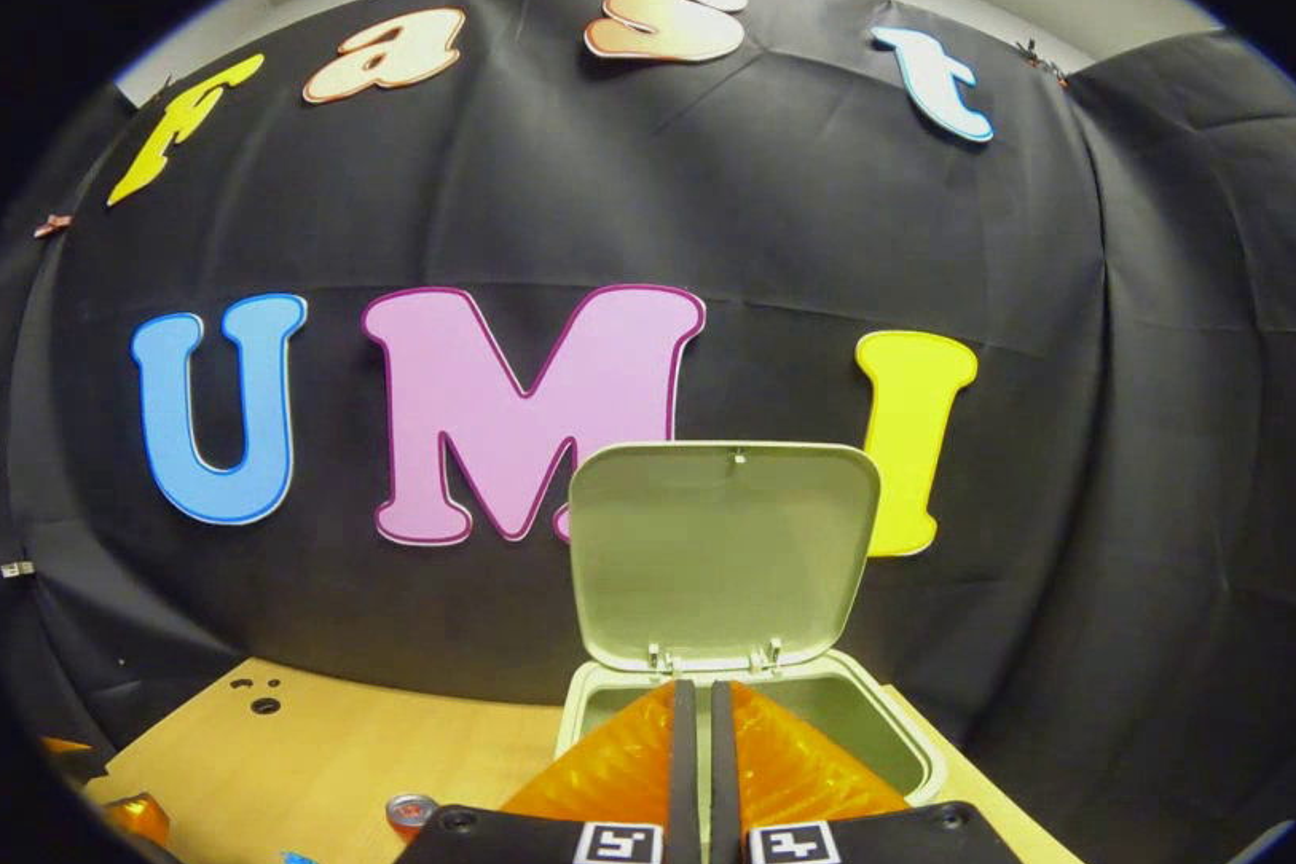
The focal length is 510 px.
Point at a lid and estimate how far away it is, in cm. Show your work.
Location: (718, 525)
Endpoints: (571, 556), (866, 556)
Apparent size = 866 − 571 = 295 px
True size ≈ 19.8 cm
Distance from the camera = focal length × true size / apparent size = 510 × 19.8 / 295 = 34.2 cm
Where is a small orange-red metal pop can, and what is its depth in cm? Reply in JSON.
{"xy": [413, 807], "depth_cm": 31.6}
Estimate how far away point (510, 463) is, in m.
0.49
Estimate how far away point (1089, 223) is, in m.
0.51
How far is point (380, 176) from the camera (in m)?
0.38
